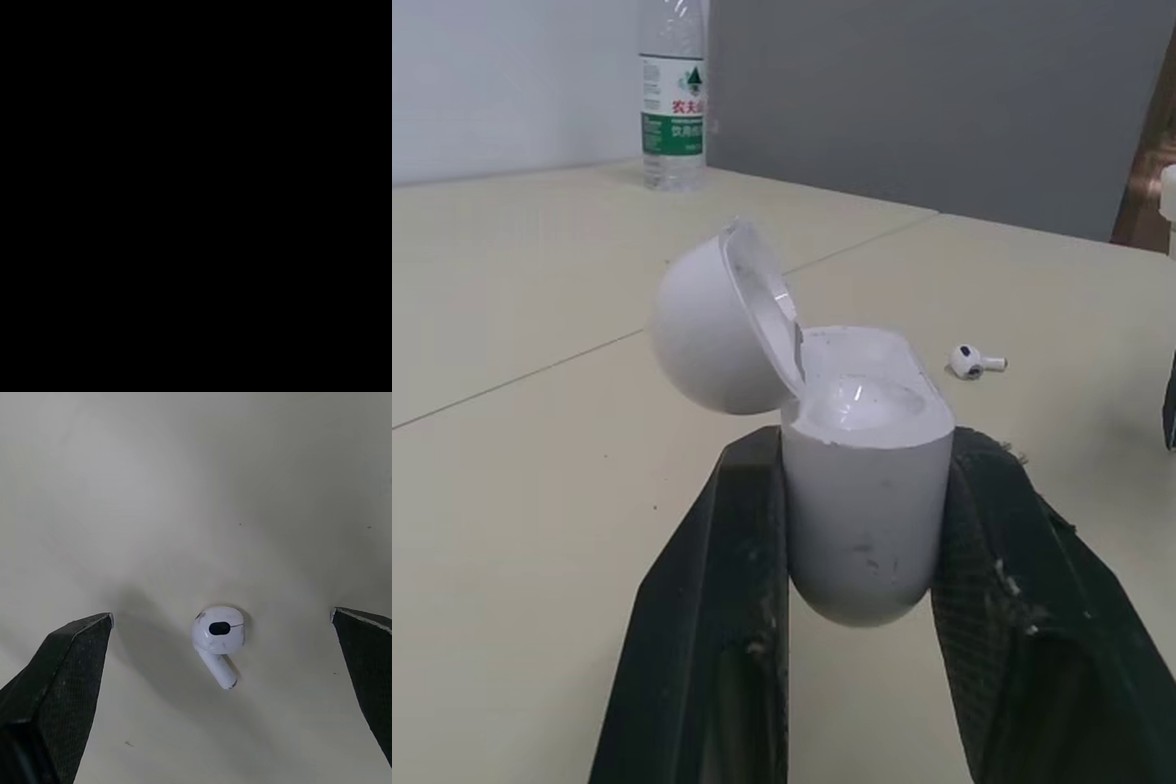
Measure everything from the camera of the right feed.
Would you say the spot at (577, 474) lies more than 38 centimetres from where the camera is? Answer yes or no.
no
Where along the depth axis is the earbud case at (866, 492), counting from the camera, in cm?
7.1 centimetres
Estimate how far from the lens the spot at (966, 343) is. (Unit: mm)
343 millimetres
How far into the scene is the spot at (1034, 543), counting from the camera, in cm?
6.4 centimetres
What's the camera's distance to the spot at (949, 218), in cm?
61.4 centimetres
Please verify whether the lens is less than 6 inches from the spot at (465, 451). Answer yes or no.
no
